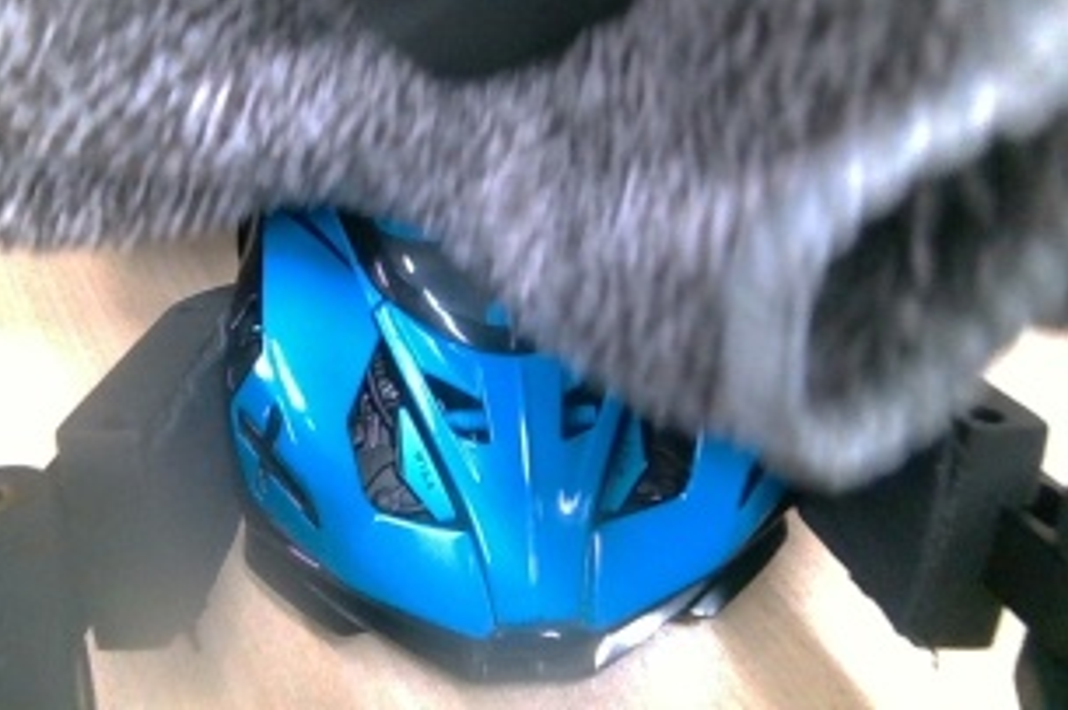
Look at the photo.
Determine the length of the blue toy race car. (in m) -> 0.051 metres
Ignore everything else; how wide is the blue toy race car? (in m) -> 0.032 metres
